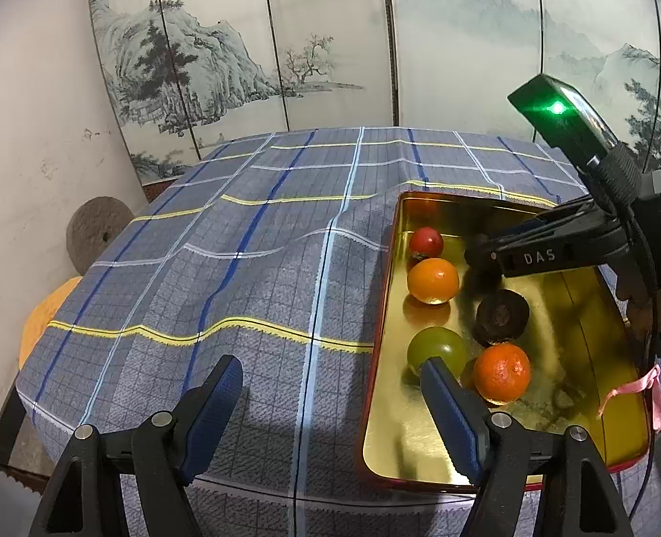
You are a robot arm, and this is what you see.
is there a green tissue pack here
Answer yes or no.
No
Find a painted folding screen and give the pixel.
column 329, row 54
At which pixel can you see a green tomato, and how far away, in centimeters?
column 436, row 349, 15.4cm
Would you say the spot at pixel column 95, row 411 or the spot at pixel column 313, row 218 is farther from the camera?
The spot at pixel column 313, row 218
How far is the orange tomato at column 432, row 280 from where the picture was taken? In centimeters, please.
20.1cm
